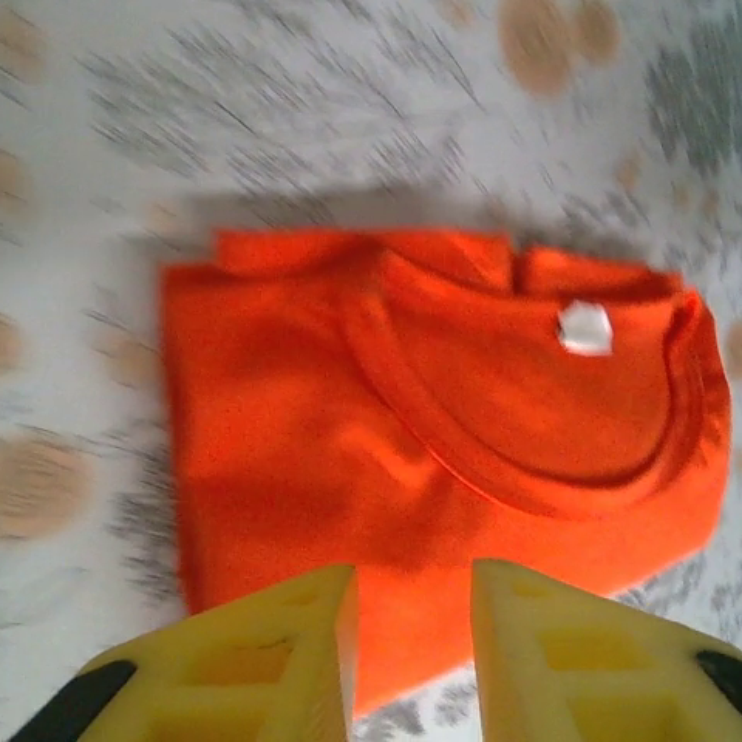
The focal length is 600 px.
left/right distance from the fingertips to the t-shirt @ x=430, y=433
Right: 0.006 m.
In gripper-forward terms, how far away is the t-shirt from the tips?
Approx. 0.091 m.
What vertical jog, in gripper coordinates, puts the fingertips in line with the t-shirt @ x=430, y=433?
Down: 0.027 m.
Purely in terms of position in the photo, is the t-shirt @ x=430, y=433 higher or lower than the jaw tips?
Higher.
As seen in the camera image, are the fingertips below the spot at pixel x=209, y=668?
No.
